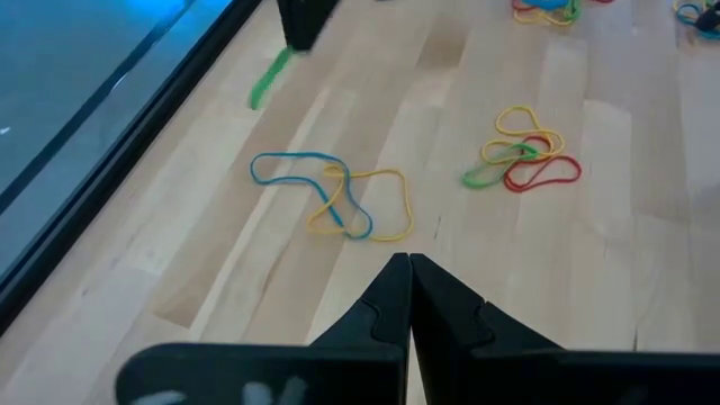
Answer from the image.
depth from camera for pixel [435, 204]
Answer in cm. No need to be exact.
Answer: 34 centimeters
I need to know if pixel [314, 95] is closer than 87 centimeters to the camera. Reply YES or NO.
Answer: YES
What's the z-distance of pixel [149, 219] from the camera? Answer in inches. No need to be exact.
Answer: 14 inches
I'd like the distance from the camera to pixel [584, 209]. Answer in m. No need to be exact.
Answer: 0.33 meters
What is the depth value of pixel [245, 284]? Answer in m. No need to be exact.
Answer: 0.31 meters
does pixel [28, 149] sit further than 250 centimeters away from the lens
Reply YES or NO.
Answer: NO
